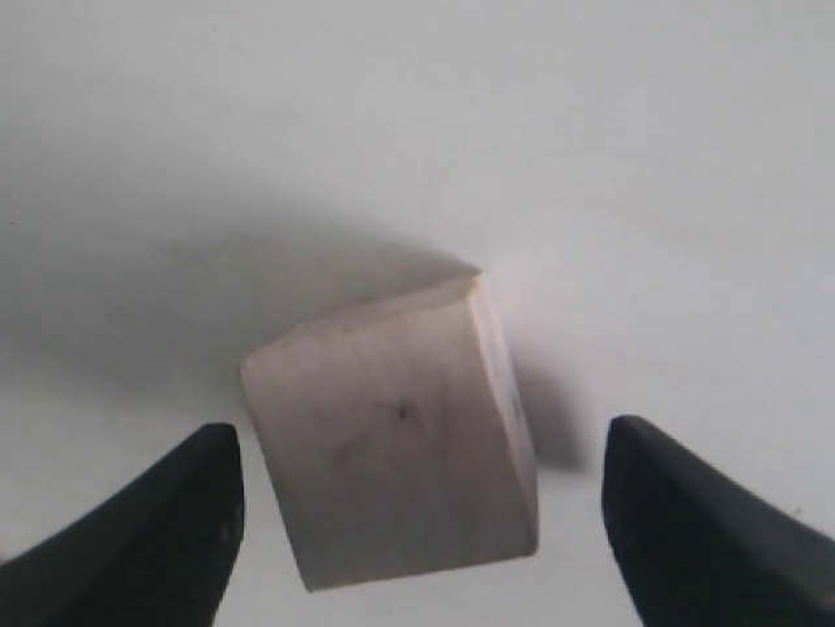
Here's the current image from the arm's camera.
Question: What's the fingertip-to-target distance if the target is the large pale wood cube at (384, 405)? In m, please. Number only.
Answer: 0.027

